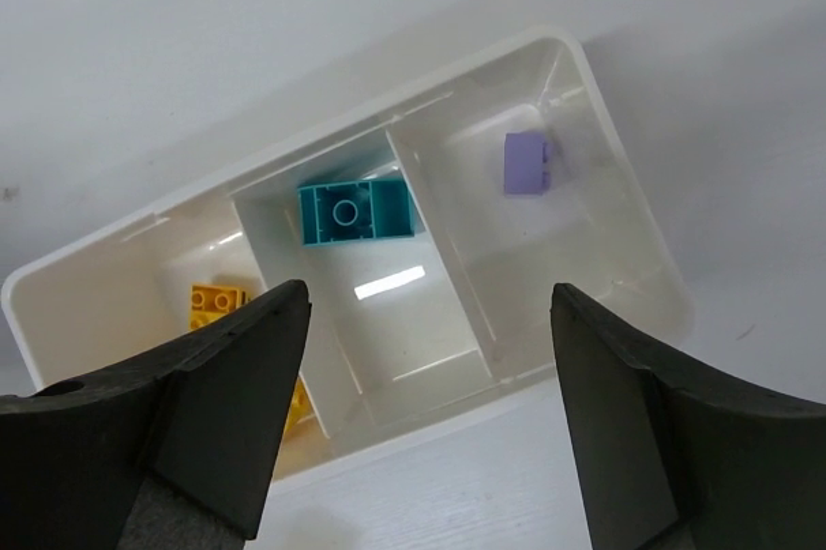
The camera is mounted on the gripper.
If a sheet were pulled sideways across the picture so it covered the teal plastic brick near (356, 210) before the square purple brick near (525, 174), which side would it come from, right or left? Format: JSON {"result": "left"}
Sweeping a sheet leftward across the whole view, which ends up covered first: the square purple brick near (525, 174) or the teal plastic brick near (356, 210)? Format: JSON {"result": "the square purple brick"}
